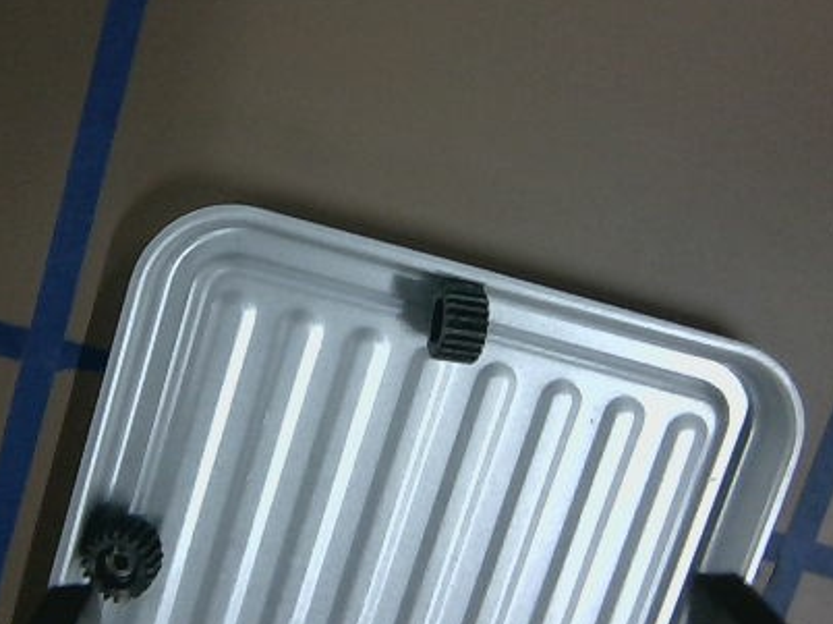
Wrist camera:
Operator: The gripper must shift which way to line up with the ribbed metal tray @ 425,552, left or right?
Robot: right
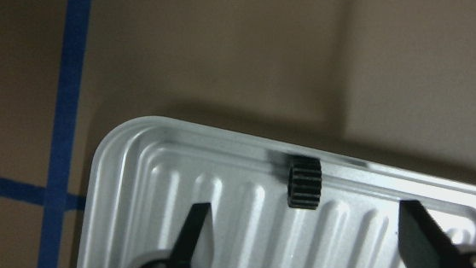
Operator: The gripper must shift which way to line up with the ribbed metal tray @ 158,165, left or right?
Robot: left
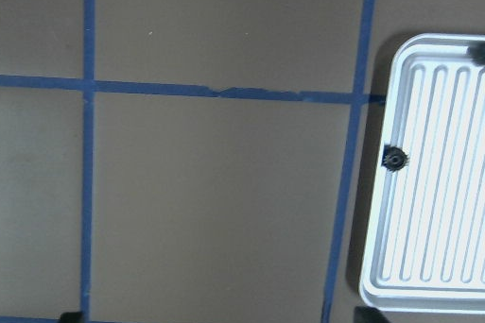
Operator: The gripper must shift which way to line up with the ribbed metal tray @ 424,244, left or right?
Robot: right
